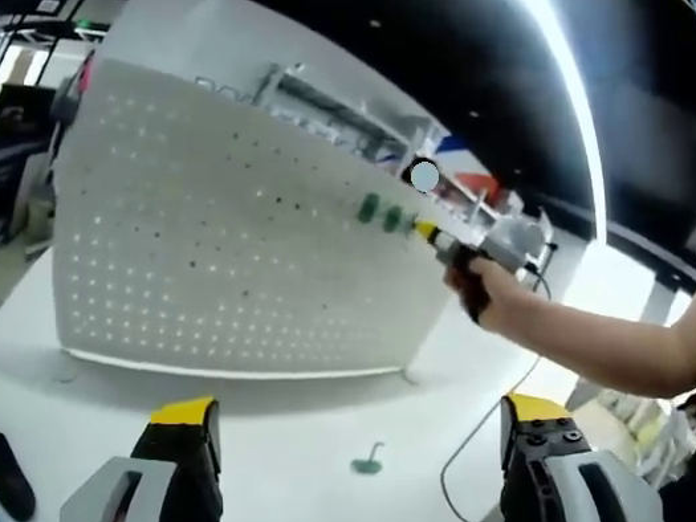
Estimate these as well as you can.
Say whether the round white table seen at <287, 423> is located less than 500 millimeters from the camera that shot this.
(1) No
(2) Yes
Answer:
(2)
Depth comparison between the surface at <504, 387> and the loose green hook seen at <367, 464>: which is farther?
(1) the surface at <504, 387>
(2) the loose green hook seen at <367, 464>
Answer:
(1)
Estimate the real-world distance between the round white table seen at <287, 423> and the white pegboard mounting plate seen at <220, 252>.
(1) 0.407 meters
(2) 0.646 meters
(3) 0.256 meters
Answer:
(3)
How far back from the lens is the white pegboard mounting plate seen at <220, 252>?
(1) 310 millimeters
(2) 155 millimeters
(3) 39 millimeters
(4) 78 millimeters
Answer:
(1)
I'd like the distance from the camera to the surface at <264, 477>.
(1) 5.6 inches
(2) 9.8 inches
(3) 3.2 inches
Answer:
(2)
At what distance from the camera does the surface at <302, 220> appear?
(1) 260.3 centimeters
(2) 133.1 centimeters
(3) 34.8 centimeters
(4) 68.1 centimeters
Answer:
(3)
